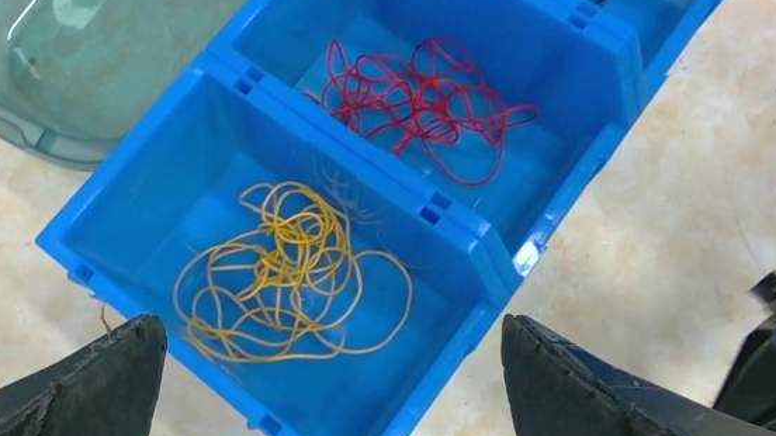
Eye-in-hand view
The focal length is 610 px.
- approach-axis distance from the gripper tips to the blue bin at (339, 407): 4.2in
